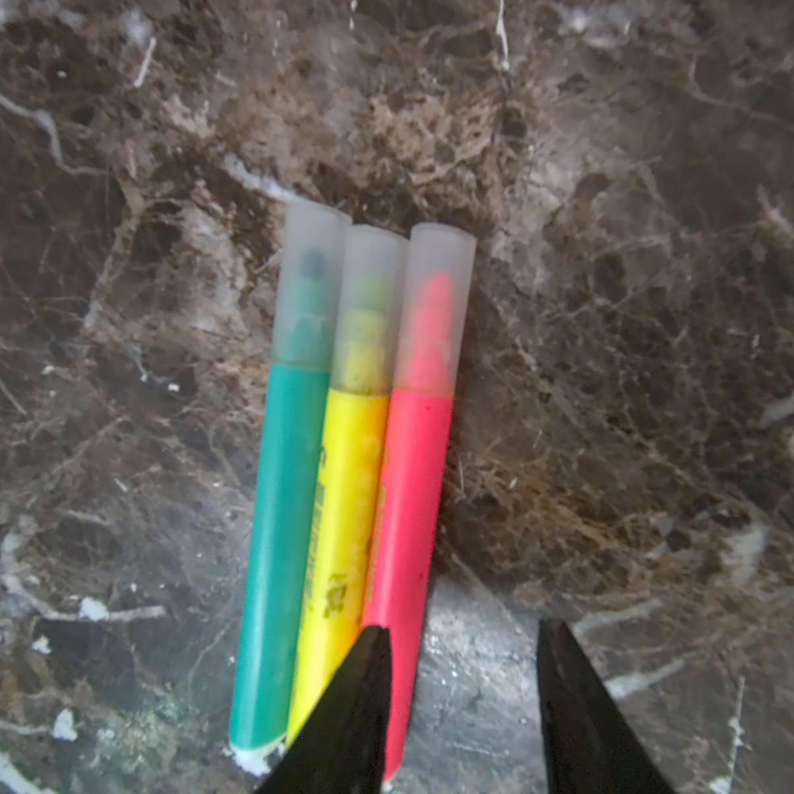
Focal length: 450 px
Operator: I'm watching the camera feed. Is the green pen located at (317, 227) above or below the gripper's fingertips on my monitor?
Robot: In the image, the green pen located at (317, 227) is above the gripper's fingertips.
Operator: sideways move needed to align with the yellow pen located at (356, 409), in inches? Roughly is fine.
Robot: Roughly 1 in left for the yellow pen located at (356, 409).
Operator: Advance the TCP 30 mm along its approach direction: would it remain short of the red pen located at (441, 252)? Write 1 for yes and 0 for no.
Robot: 1
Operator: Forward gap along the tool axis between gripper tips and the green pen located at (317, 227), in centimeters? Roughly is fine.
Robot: 4 cm along the approach axis.
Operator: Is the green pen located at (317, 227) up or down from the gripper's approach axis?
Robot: In the gripper's own frame, pointing straight at the green pen located at (317, 227) requires the gripper to move up.
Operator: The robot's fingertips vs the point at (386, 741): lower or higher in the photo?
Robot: In the photo, the robot's fingertips appear higher than the point at (386, 741).
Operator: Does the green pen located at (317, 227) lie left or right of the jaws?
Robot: I'm going with left.
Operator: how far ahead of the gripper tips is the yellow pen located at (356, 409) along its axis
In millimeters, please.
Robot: Still 30 mm.
